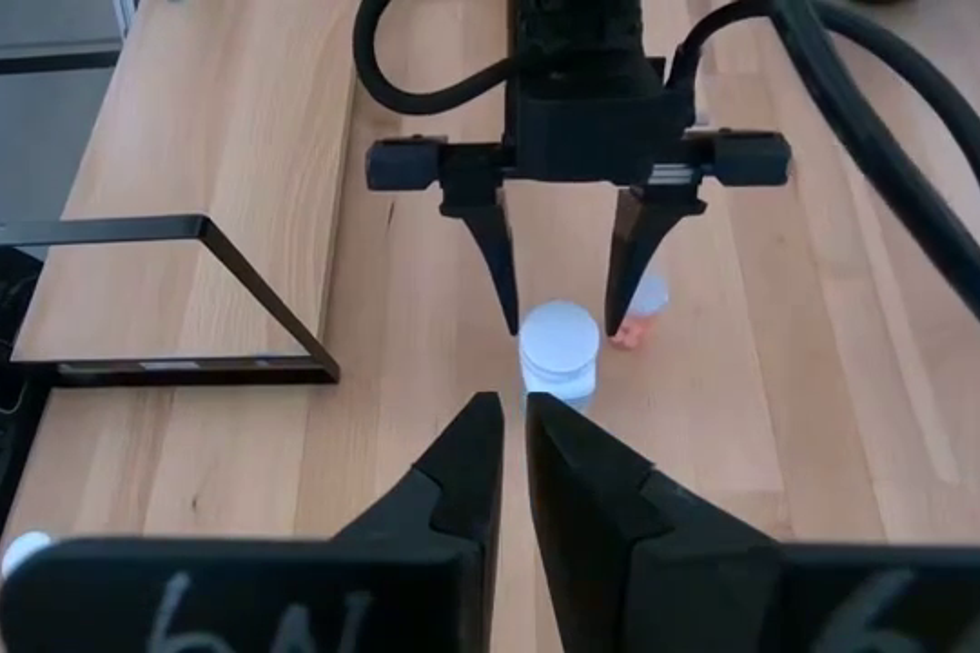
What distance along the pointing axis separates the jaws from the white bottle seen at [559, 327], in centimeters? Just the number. 17.5
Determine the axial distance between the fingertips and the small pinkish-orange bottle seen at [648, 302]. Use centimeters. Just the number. 20.4
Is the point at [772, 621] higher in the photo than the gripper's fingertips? no
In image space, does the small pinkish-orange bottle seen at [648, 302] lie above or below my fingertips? above
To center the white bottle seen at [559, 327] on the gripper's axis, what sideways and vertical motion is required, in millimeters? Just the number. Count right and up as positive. (40, -49)
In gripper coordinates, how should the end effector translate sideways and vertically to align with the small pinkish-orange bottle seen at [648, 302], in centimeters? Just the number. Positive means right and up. (9.2, -4.5)
